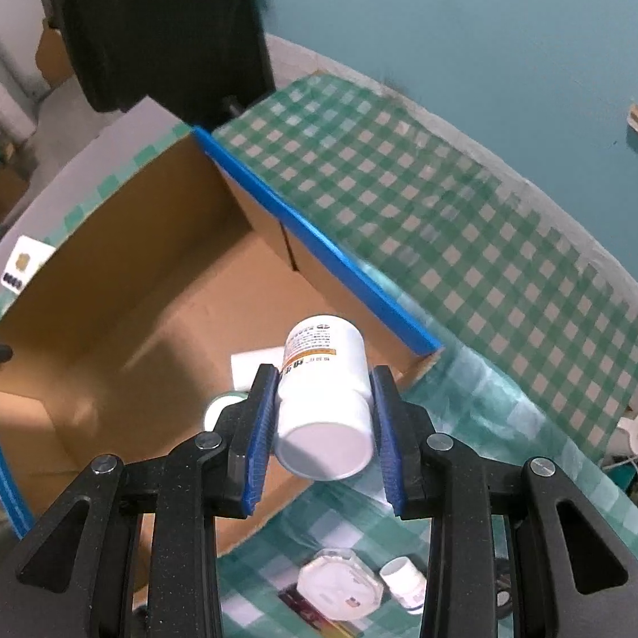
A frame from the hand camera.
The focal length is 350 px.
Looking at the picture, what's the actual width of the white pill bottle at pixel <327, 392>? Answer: 2.7 cm
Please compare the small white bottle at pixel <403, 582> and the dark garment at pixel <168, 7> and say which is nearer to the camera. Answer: The small white bottle
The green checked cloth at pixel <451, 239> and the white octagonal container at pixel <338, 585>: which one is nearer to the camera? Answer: The white octagonal container
